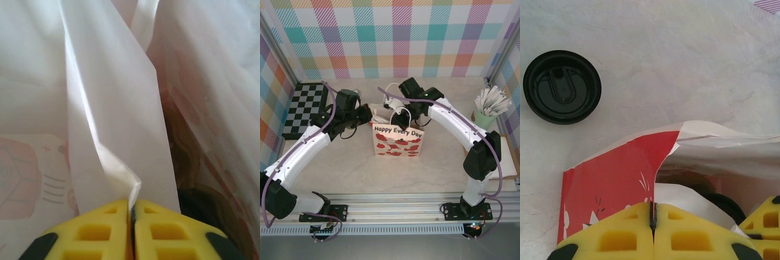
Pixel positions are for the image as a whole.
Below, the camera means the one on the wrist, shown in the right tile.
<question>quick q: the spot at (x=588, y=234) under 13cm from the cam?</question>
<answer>yes</answer>
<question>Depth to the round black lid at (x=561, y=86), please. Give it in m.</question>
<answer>0.309m or so.</answer>
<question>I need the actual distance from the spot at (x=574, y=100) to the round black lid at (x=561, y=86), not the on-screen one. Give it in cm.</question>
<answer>Looks like 2.4cm.</answer>
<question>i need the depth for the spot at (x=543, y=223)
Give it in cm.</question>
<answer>The camera is 28.6cm from the spot at (x=543, y=223).</answer>
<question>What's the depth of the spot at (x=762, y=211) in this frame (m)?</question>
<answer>Maybe 0.162m.</answer>
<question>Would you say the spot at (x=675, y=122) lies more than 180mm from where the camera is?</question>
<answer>yes</answer>
